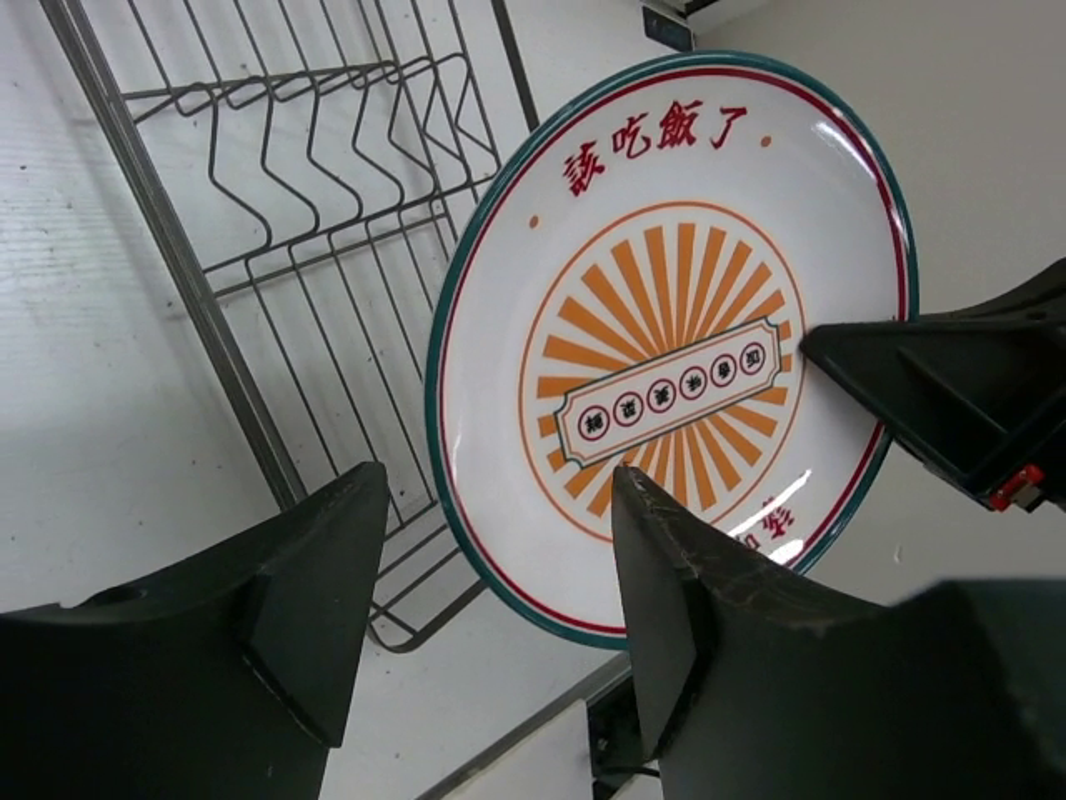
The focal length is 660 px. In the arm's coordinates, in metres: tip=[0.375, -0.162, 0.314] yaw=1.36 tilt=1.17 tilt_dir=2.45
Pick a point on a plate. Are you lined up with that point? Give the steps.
Plate: at (705, 209)
Going straight down, the gripper lands at: (109, 461)
Error right in the picture: about 0.087 m
Error up in the picture: about 0.085 m
Picture right, in the arm's axes = (cos(yaw), sin(yaw)) = (cos(1.36), sin(1.36)) = (0.209, 0.978)
Picture up, in the arm's axes = (-sin(yaw), cos(yaw)) = (-0.978, 0.209)
Move = error right * picture right + error up * picture up = 0.087 * (0.209, 0.978) + 0.085 * (-0.978, 0.209) = (-0.065, 0.103) m
Target = tip + move = (0.375, -0.162) + (-0.065, 0.103) = (0.310, -0.059) m
Length of the move = sqrt((-0.065)^2 + 0.103^2) = 0.122 m
Lined up (within 0.02 m)? 0.122 >= 0.02, so no
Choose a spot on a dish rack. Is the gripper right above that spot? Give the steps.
Dish rack: at (305, 149)
Going straight down, the gripper lands at: (109, 461)
Error right in the picture: about 0.104 m
Error up in the picture: about 0.207 m
Picture right, in the arm's axes = (cos(yaw), sin(yaw)) = (cos(1.36), sin(1.36)) = (0.209, 0.978)
Picture up, in the arm's axes = (-sin(yaw), cos(yaw)) = (-0.978, 0.209)
Move = error right * picture right + error up * picture up = 0.104 * (0.209, 0.978) + 0.207 * (-0.978, 0.209) = (-0.181, 0.145) m
Target = tip + move = (0.375, -0.162) + (-0.181, 0.145) = (0.194, -0.017) m
Length of the move = sqrt((-0.181)^2 + 0.145^2) = 0.232 m
Lined up (within 0.02 m)? 0.232 >= 0.02, so no
